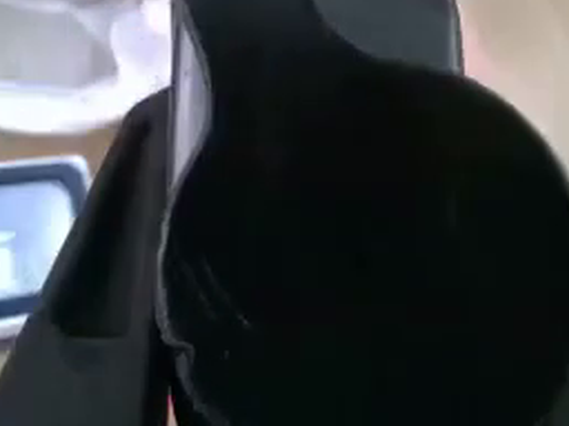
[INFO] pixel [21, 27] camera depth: 50.4 cm
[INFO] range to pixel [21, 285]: 37.8 cm
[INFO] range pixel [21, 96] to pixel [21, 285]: 10.9 cm
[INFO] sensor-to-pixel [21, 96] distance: 40.4 cm
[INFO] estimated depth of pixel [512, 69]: 34.8 cm
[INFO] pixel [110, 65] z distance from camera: 51.6 cm
